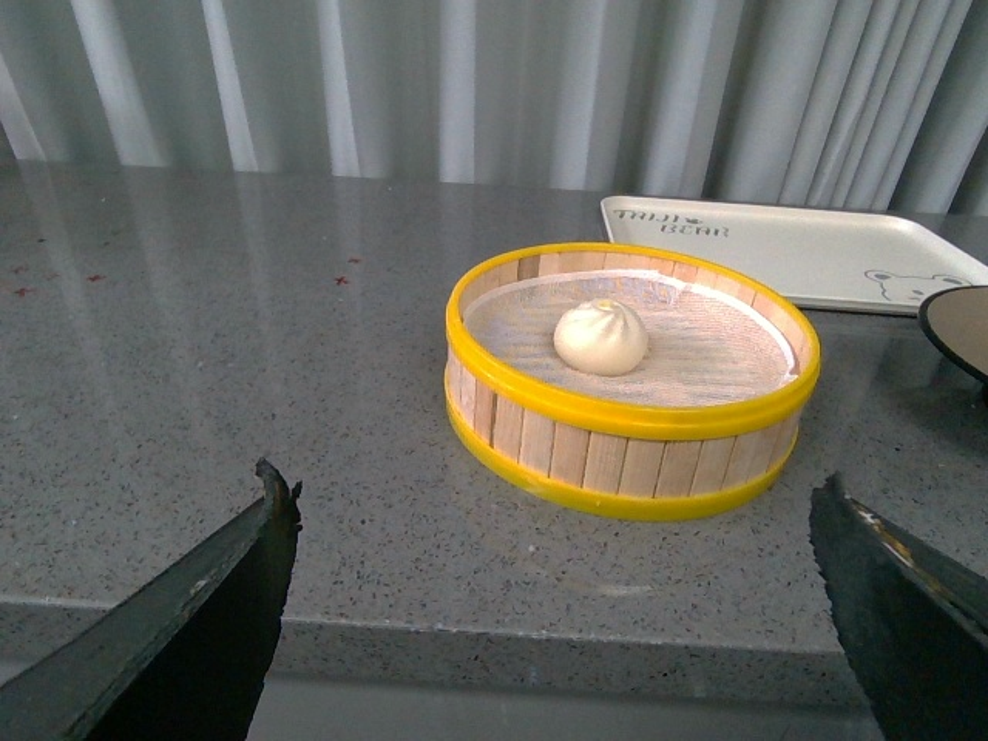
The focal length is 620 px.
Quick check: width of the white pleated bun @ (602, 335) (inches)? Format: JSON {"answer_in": 2.3}
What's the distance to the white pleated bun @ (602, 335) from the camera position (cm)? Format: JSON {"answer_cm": 36.8}
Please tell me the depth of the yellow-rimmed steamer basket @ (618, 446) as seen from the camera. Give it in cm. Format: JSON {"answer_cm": 29.4}
